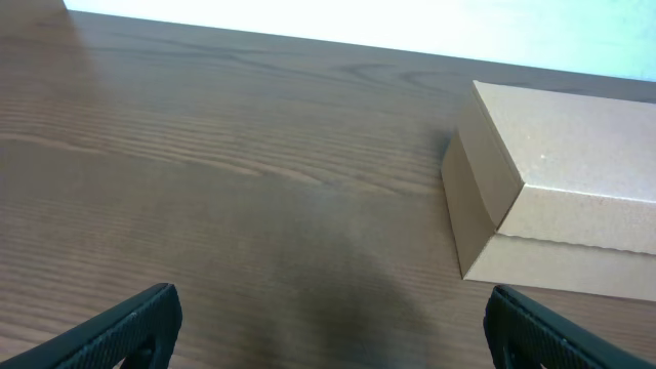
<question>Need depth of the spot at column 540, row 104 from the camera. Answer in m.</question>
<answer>0.258 meters</answer>
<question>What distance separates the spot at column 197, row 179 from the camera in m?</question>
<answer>0.317 meters</answer>
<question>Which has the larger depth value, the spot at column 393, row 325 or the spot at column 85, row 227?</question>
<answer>The spot at column 85, row 227</answer>
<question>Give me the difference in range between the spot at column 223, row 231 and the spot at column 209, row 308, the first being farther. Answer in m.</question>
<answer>0.047 meters</answer>
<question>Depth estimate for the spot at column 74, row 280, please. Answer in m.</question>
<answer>0.236 meters</answer>
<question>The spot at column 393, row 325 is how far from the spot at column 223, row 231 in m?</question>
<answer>0.152 meters</answer>
